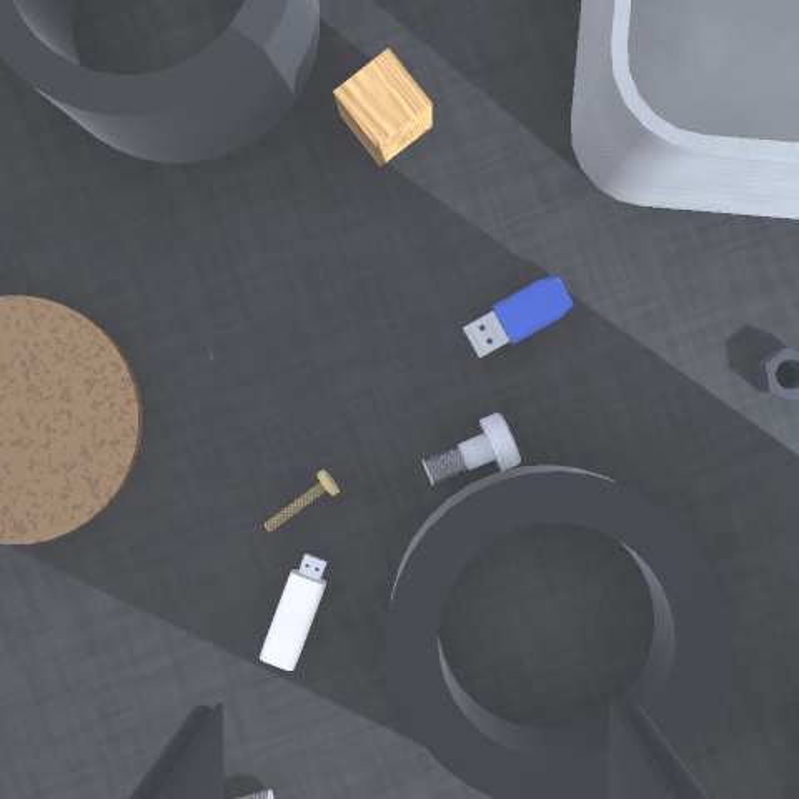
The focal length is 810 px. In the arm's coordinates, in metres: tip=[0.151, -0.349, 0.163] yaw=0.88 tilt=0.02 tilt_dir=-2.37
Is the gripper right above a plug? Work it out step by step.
Plug: at (295, 615)
Where the gripper would land: (421, 597)
Error right in the image: about -0.043 m
Error up in the image: about -0.009 m
Image right, in the arm's axes = (cos(yaw), sin(yaw)) = (cos(0.88), sin(0.88)) = (0.637, 0.771)
Image up, in the arm's axes = (-sin(yaw), cos(yaw)) = (-0.771, 0.637)
Move = error right * image right + error up * image up = -0.043 * (0.637, 0.771) + (-0.009) * (-0.771, 0.637) = (-0.020, -0.039) m
Target = tip + move = (0.151, -0.349) + (-0.020, -0.039) = (0.131, -0.388) m
Length of the move = sqrt((-0.020)^2 + (-0.039)^2) = 0.044 m
Lined up (within 0.02 m)? 0.044 >= 0.02, so no
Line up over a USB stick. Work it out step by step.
USB stick: at (520, 315)
Where the gripper would land: (421, 597)
Error right in the image: about 0.034 m
Error up in the image: about 0.092 m
Image right, in the arm's axes = (cos(yaw), sin(yaw)) = (cos(0.88), sin(0.88)) = (0.637, 0.771)
Image up, in the arm's axes = (-sin(yaw), cos(yaw)) = (-0.771, 0.637)
Move = error right * image right + error up * image up = 0.034 * (0.637, 0.771) + 0.092 * (-0.771, 0.637) = (-0.049, 0.085) m
Target = tip + move = (0.151, -0.349) + (-0.049, 0.085) = (0.102, -0.264) m
Length of the move = sqrt((-0.049)^2 + 0.085^2) = 0.098 m
Lined up already (within 0.02 m)? 0.098 >= 0.02, so no
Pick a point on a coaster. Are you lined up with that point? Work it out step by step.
Coaster: at (17, 420)
Where the gripper would land: (421, 597)
Error right in the image: about -0.141 m
Error up in the image: about 0.057 m
Image right, in the arm's axes = (cos(yaw), sin(yaw)) = (cos(0.88), sin(0.88)) = (0.637, 0.771)
Image up, in the arm's axes = (-sin(yaw), cos(yaw)) = (-0.771, 0.637)
Move = error right * image right + error up * image up = -0.141 * (0.637, 0.771) + 0.057 * (-0.771, 0.637) = (-0.134, -0.072) m
Target = tip + move = (0.151, -0.349) + (-0.134, -0.072) = (0.017, -0.421) m
Length of the move = sqrt((-0.134)^2 + (-0.072)^2) = 0.152 m
Lined up (within 0.02 m)? 0.152 >= 0.02, so no
